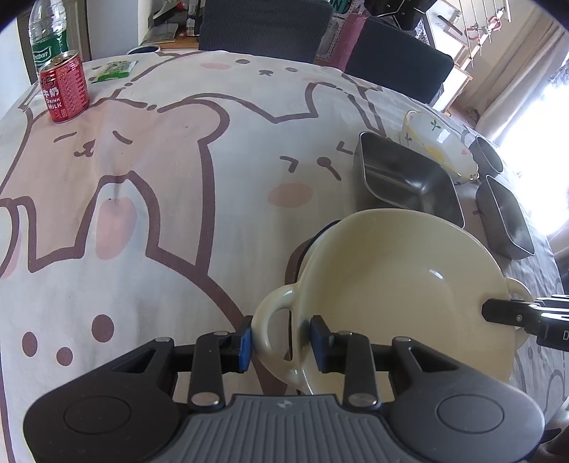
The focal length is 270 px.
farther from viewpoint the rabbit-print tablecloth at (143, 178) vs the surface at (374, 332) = The rabbit-print tablecloth at (143, 178)
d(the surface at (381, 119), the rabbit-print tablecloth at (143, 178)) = 36.8 centimetres
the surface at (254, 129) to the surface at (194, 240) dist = 16.2 centimetres
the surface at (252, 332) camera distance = 12.8 centimetres
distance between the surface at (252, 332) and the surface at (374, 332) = 10.2 centimetres
